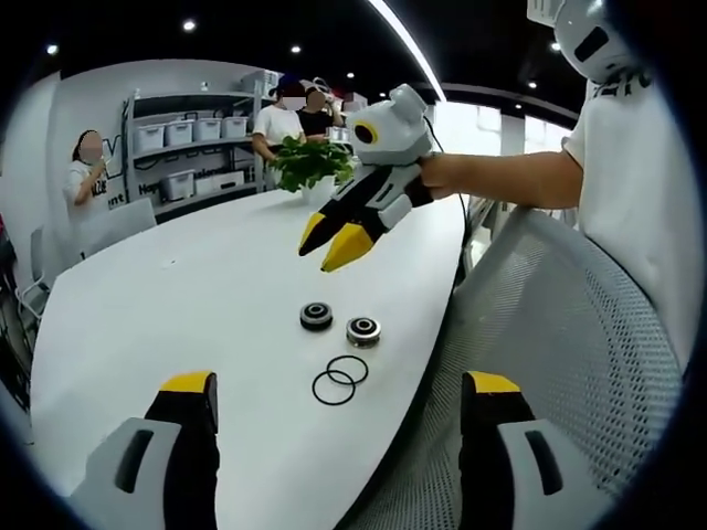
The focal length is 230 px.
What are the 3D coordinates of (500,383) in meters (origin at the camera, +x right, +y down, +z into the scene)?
(0.069, 0.052, 0.081)

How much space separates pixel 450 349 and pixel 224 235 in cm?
66.4

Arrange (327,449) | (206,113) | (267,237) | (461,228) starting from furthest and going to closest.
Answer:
(206,113) → (461,228) → (267,237) → (327,449)

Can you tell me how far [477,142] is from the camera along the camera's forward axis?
4267 mm

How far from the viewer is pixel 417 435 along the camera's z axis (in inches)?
6.76

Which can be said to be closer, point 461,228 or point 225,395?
point 225,395

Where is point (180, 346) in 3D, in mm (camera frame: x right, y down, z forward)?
(-229, 103, 244)

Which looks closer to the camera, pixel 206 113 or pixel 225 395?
pixel 225 395

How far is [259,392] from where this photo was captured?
0.204 metres

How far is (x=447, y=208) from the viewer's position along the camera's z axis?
1.001 m

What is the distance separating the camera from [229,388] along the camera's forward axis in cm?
20.3

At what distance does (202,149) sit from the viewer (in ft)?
6.421

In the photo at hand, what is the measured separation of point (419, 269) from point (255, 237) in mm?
440

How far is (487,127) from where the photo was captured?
4.000 m

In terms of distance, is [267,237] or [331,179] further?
[331,179]

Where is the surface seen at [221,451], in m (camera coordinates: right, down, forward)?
(-0.114, 0.160, 0.136)

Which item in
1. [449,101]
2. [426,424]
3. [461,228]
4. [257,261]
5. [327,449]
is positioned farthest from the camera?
[449,101]

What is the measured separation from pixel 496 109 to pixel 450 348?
612.2 centimetres

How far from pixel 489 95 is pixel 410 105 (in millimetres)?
6005

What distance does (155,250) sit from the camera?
56.3cm

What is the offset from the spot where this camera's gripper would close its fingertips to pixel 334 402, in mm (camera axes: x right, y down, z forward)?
(-19, 69, 84)

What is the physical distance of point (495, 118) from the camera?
3809mm

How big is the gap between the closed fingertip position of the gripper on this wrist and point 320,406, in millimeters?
111

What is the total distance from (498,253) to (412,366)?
0.674 feet

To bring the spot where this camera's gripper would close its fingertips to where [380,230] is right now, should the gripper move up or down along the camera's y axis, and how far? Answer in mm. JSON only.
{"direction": "up", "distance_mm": 94}

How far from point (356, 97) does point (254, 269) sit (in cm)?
487.3

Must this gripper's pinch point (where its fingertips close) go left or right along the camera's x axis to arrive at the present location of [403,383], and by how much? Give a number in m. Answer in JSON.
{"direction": "right", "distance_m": 0.053}
